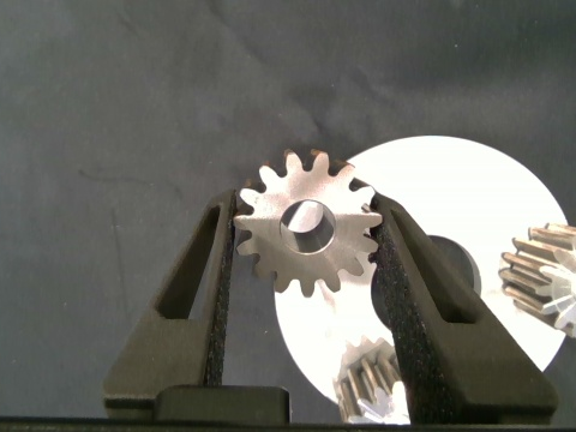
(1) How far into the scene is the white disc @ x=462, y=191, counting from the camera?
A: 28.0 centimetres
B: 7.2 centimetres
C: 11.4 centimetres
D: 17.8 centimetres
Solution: D
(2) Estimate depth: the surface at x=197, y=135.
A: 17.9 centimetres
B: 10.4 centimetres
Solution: A
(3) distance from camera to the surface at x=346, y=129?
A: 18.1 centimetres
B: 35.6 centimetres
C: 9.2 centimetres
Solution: A
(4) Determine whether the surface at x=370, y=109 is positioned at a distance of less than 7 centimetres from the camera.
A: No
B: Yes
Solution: A
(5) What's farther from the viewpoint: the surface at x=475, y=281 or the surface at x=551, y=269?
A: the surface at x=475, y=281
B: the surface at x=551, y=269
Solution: A
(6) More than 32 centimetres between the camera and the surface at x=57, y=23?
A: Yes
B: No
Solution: B
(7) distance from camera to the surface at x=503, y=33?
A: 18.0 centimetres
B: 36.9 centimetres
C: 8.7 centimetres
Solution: A
